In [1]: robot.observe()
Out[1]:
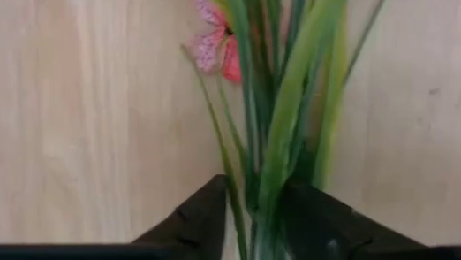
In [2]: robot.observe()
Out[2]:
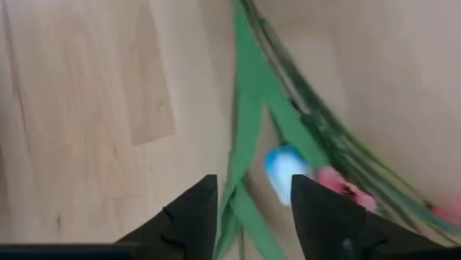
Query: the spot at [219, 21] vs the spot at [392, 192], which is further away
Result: the spot at [219, 21]
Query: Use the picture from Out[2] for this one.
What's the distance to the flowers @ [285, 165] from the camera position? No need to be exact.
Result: roughly 217 mm
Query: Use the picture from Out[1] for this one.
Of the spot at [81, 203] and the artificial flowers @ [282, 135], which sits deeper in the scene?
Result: the spot at [81, 203]
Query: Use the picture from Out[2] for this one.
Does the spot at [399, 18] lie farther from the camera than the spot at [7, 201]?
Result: no
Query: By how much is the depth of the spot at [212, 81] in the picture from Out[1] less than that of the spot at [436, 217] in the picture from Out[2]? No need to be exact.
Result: 90 mm
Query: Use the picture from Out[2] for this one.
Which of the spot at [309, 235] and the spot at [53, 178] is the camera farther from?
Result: the spot at [53, 178]
